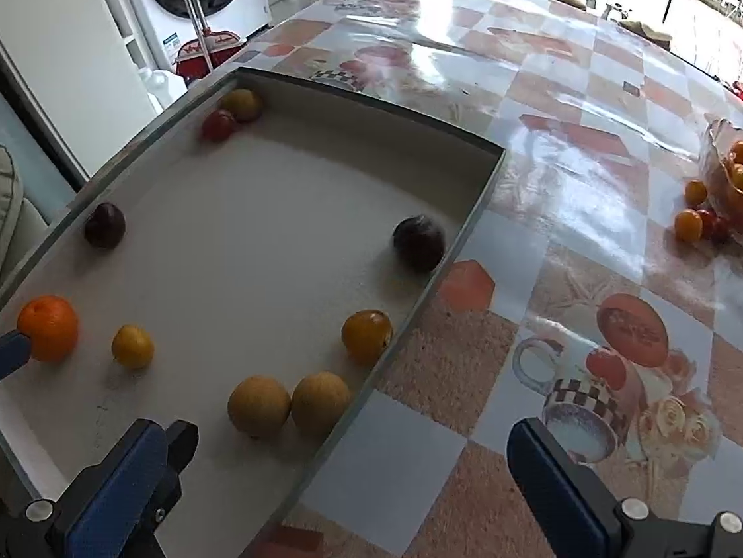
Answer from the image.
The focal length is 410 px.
Before I do anything, I need to know how wide the yellow-orange fruit seen at column 365, row 335 is. Roughly is fine.
Answer:
2 cm
Is it the white tray seen at column 246, row 226 or the small yellow fruit seen at column 133, row 345 that's closer to the camera?
Answer:
The small yellow fruit
Determine the distance from the small yellow fruit seen at column 133, row 345 to the white tray seen at column 246, row 226. Roughly is fine.
Answer:
10 cm
Checking: how far is the yellow-orange fruit seen at column 365, row 335 from my camera right now? Roughly is fine.
Answer:
18 cm
